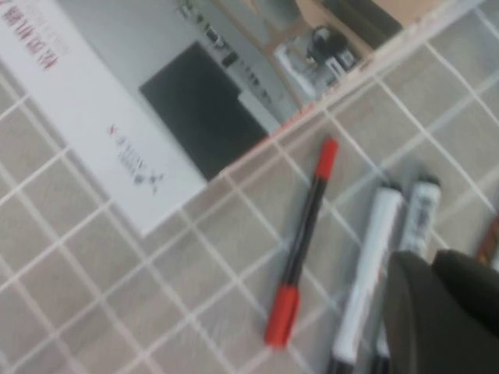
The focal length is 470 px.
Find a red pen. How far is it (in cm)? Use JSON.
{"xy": [301, 250], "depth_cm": 29.7}
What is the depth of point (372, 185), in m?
0.302
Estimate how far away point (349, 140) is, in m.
0.305
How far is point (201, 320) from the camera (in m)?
0.305
